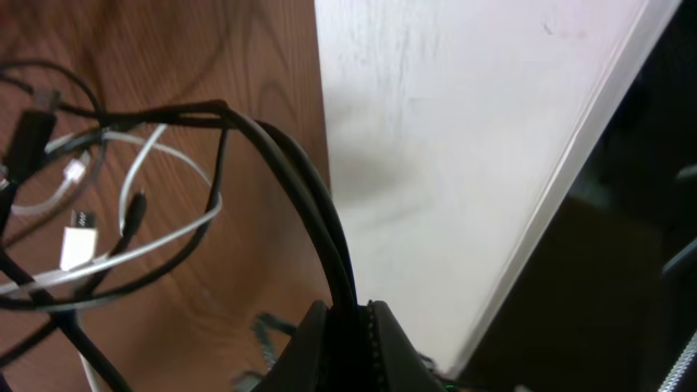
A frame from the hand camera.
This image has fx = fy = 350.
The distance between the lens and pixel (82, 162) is 32.4 cm.
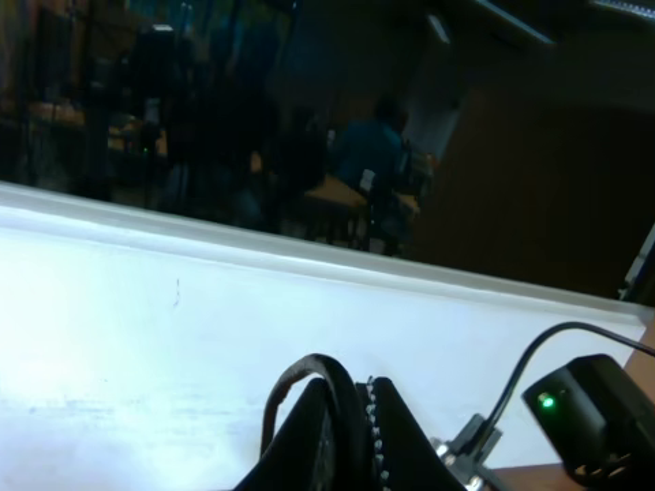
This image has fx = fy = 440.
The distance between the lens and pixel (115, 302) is 48.5 cm.
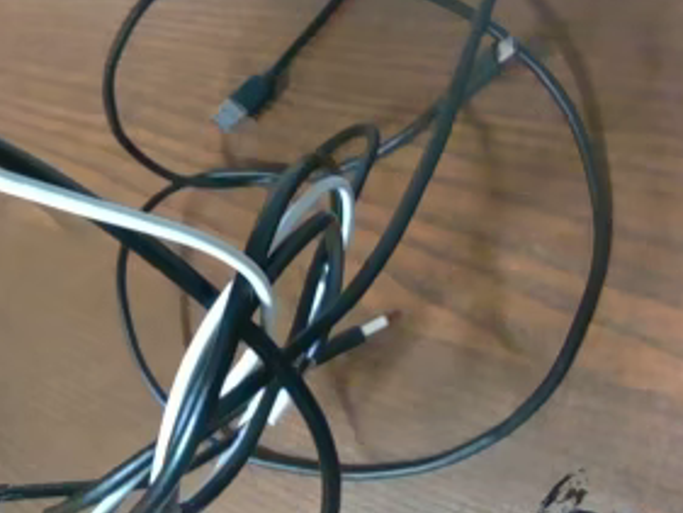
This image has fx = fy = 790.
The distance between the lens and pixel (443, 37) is 34.8 cm.
